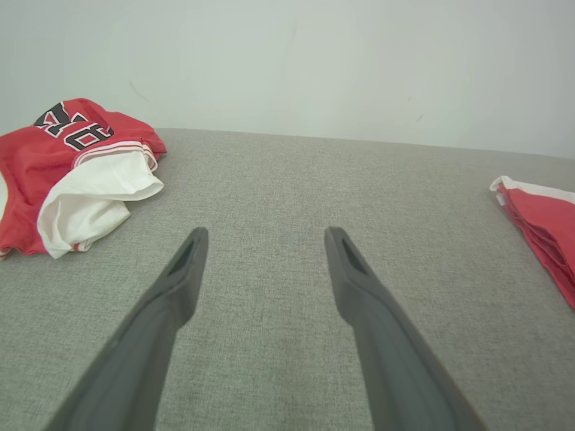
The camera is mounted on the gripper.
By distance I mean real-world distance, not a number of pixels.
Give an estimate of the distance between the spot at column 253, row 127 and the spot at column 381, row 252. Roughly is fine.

about 47 cm

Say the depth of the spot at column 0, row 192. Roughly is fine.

about 21 cm

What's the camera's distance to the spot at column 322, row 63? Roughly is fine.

about 56 cm

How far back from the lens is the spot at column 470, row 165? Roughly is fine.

about 38 cm

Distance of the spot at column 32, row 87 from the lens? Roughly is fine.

about 57 cm

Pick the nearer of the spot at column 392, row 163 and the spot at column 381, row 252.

the spot at column 381, row 252

